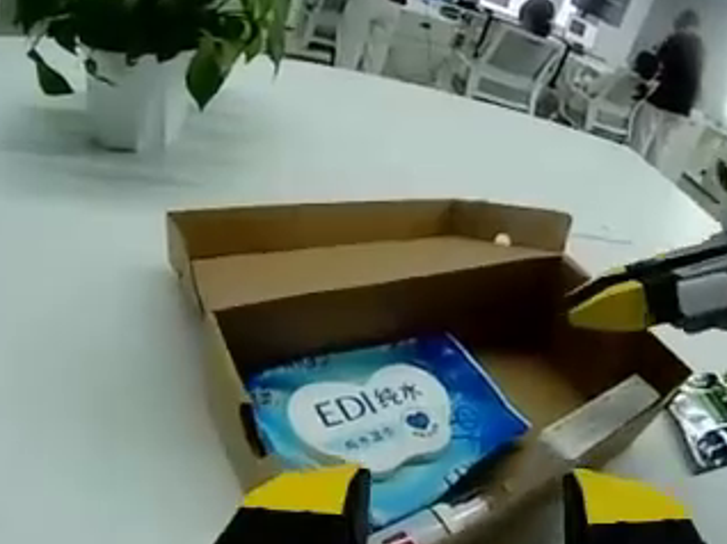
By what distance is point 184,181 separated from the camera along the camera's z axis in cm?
51.2

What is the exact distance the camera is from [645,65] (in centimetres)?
242.9

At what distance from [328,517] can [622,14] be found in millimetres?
3939

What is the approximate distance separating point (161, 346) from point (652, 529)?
1.090ft

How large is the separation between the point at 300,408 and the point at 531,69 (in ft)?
9.089

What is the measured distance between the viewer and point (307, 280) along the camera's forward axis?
0.311 meters

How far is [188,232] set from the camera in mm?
375

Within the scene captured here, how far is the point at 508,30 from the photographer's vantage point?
2.341 meters

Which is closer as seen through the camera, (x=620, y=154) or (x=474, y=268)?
(x=474, y=268)

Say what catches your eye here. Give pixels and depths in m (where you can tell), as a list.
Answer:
- soft blue-and-white tissue pack (382, 421): 0.284 m
- white tube (435, 524): 0.234 m
- open cardboard shoe box (366, 268)

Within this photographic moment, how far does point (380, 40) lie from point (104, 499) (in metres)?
2.785

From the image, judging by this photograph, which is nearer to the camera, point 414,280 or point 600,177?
point 414,280

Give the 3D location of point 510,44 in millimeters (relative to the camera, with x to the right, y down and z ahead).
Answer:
(788, -1290, 2408)

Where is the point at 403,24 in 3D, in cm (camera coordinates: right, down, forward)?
(19.0, -151.7, 268.0)

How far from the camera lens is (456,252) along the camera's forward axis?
39.2cm

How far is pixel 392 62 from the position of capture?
2.822m

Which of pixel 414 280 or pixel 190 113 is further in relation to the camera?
pixel 190 113

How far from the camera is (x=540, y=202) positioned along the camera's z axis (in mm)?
691
